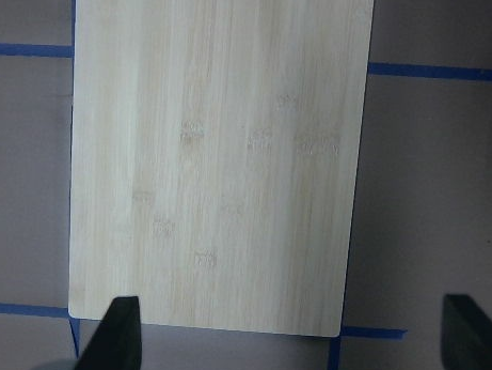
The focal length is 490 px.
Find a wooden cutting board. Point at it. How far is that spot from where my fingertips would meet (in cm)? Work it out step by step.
Where the fingertips would meet: pixel (286, 308), depth ≈ 16.0 cm
Wooden cutting board: pixel (222, 54), depth ≈ 40.9 cm
Ahead = object depth - fingertip depth = 40.9 - 16.0 = 24.9 cm
Right of the fingertips ≈ -3.4 cm
Down from the fingertips ≈ -12.0 cm
Straight-line distance = √(ahead² + right² + down²) = √(24.9² + (-3.4)² + (-12.0)²) = 27.8 cm
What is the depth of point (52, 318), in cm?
45.4
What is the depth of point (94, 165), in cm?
42.4
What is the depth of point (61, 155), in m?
0.433
